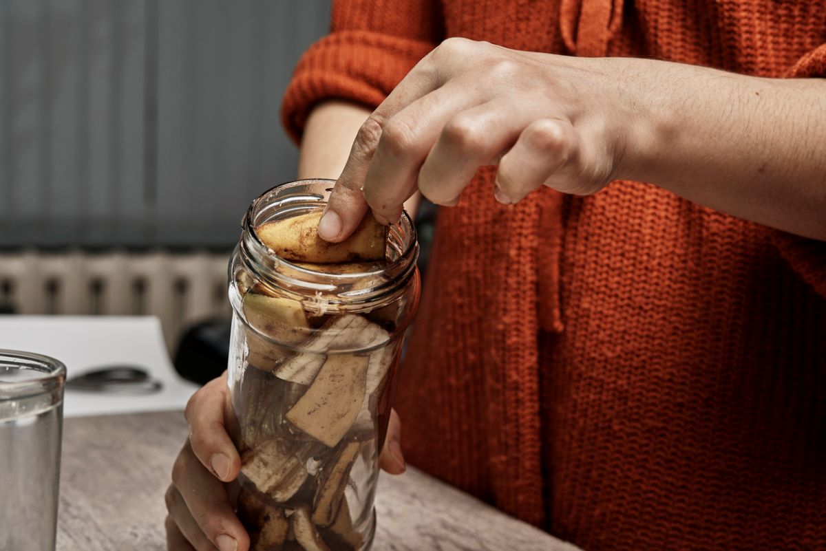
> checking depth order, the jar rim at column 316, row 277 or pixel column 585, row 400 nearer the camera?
The jar rim at column 316, row 277.
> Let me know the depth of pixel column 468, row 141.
48.8 cm.
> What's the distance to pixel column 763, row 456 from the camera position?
72.7 cm.
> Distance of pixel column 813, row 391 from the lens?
71.5 cm.
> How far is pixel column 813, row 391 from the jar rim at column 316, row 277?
33.4 cm.
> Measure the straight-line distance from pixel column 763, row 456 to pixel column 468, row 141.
33.5 cm.
